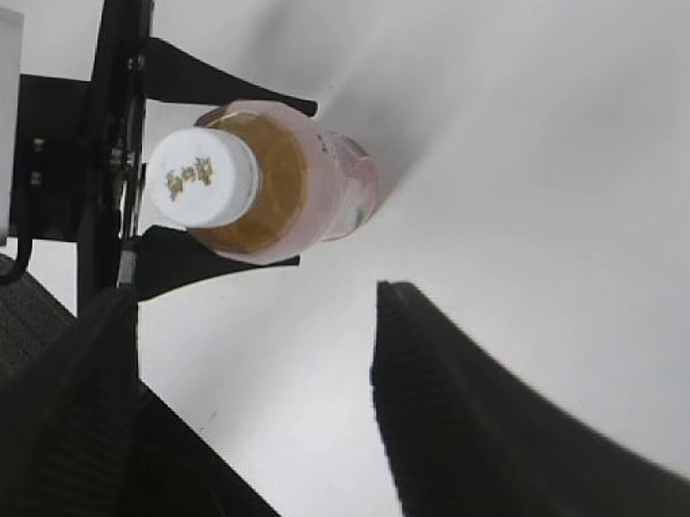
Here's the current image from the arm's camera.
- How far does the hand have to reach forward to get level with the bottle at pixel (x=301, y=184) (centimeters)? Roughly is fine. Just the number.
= 13
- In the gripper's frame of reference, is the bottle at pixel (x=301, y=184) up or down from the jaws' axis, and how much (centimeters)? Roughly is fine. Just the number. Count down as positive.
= 3
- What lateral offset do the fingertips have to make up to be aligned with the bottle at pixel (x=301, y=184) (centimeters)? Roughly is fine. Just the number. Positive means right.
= 2
